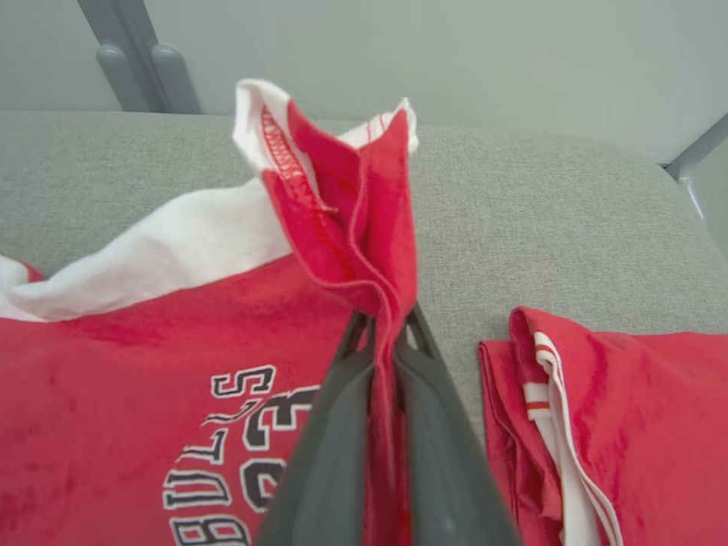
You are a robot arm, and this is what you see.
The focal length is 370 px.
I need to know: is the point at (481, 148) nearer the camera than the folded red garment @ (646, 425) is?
no
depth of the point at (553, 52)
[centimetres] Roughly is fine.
about 52 centimetres
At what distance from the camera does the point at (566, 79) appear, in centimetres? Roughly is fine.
about 56 centimetres
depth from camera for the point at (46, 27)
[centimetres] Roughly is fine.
about 45 centimetres
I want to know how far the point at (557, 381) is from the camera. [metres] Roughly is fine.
about 0.17 metres
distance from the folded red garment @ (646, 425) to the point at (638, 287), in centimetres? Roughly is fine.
about 11 centimetres
